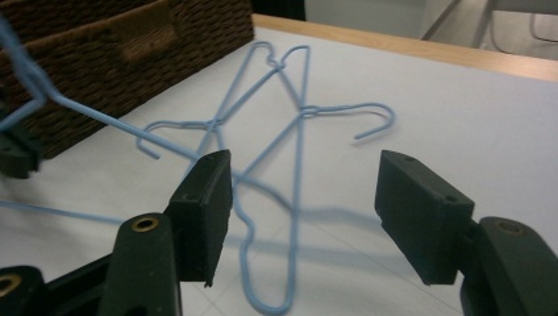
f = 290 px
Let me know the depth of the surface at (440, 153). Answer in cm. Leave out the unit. 26.6
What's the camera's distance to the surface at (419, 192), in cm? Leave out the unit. 7.9
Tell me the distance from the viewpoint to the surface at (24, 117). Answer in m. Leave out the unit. 0.304
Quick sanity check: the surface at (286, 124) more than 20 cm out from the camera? yep
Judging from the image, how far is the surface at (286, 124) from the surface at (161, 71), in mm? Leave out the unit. 205
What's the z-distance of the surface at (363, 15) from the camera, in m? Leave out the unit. 1.749
